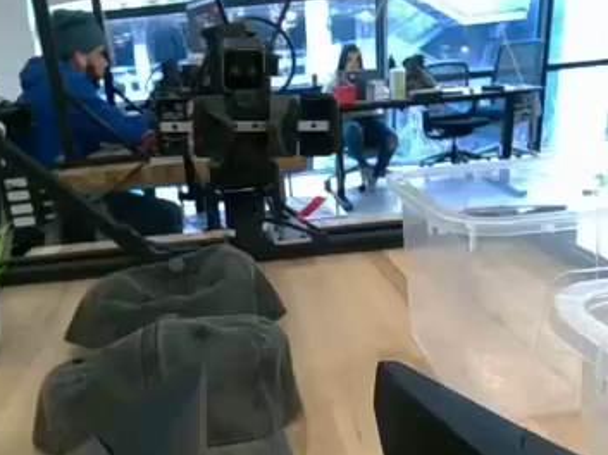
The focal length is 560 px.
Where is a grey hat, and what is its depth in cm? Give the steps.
Position in the image: (76, 31)
Opposite edges: (54, 36), (97, 25)
Span in pixels = √((97 − 54)² + (36 − 25)²) = 44 px
Physical span ≈ 16.1 cm
Depth = focal length × physical span ÷ span in pixels = 560 × 16.1 ÷ 44 = 204.9 cm
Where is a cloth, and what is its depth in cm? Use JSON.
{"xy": [88, 133], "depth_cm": 202.3}
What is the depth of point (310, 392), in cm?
44.6
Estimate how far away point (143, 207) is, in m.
1.898
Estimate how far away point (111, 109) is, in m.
2.030
